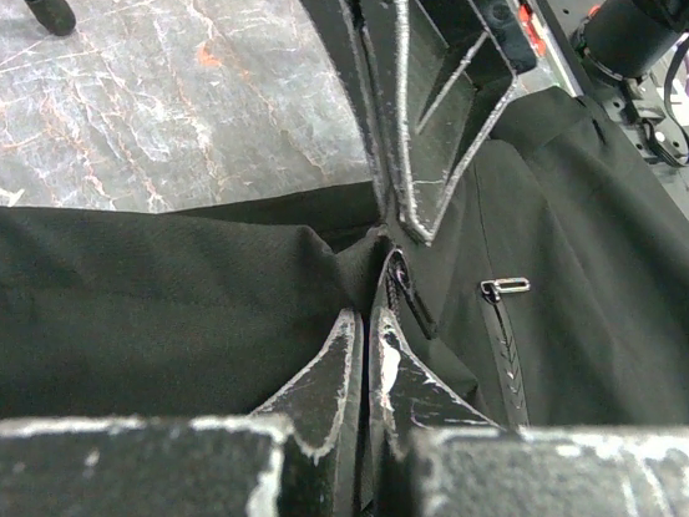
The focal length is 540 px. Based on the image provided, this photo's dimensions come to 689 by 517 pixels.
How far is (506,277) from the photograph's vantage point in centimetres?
29.9

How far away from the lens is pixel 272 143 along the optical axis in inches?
12.58

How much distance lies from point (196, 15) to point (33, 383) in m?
0.241

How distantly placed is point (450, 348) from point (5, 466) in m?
0.254

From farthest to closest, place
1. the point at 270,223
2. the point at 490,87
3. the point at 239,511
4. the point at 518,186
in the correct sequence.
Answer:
the point at 518,186 → the point at 270,223 → the point at 490,87 → the point at 239,511

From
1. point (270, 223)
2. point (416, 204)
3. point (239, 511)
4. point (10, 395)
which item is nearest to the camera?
point (239, 511)

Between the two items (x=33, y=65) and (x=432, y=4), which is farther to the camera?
(x=33, y=65)

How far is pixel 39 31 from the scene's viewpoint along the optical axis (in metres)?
0.313

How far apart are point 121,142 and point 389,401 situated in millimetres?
261

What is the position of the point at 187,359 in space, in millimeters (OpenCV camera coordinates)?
(-70, 45, 246)

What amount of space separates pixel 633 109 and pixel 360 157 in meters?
0.227

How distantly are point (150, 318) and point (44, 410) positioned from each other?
0.054 m

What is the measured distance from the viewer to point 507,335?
284 mm

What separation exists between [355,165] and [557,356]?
16.0 centimetres

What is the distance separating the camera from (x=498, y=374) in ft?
0.900

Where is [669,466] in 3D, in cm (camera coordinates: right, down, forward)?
(1.9, 1.2, 3.1)

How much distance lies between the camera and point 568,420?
0.887 feet

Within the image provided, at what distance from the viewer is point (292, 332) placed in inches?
10.43

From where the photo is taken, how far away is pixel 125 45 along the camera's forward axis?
32.3cm

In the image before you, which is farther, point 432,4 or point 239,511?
point 432,4

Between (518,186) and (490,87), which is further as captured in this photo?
(518,186)

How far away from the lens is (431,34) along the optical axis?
0.627 feet

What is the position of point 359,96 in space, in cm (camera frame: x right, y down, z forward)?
(0.5, -5.4, 18.0)
